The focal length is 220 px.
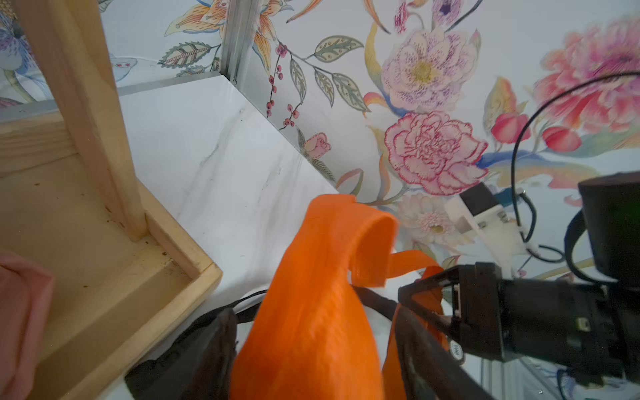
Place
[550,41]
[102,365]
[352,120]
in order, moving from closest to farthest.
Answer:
[102,365] < [550,41] < [352,120]

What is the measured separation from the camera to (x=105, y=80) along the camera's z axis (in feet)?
0.380

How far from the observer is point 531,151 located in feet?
1.000

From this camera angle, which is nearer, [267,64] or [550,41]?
[550,41]

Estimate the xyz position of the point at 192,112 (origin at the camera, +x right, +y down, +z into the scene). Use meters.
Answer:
(-0.208, -0.130, 0.377)

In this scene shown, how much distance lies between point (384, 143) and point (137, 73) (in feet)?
1.435

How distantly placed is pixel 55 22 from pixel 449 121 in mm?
396

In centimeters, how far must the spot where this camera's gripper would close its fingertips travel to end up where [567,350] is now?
18.5

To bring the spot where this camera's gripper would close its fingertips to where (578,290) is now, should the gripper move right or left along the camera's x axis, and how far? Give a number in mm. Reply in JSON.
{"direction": "right", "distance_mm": 194}

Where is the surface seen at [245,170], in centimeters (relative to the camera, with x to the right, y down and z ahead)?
(-11.7, -3.8, 36.8)

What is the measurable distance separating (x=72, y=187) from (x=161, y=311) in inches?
6.91

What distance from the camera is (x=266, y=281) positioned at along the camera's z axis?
29.5 centimetres

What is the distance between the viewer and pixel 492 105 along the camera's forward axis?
0.996 ft

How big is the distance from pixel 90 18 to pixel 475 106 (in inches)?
15.36

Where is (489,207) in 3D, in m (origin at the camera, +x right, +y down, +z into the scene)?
(0.168, 0.012, 0.219)

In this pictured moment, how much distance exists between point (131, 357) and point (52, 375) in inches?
2.75

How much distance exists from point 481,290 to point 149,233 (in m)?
0.337

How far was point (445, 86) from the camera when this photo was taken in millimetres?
322

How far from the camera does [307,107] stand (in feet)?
1.502

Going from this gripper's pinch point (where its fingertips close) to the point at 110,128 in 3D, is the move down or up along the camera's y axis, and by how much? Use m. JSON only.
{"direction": "up", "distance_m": 0.088}

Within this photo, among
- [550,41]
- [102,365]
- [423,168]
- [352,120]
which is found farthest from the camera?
[352,120]

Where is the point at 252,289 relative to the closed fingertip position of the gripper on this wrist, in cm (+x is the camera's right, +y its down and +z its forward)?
(-8.2, 6.0, 18.7)

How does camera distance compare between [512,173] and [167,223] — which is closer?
[167,223]

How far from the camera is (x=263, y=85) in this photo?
49.3 cm

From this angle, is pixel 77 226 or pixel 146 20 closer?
pixel 77 226

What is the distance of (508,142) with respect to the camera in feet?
1.027

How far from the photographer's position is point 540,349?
0.162m
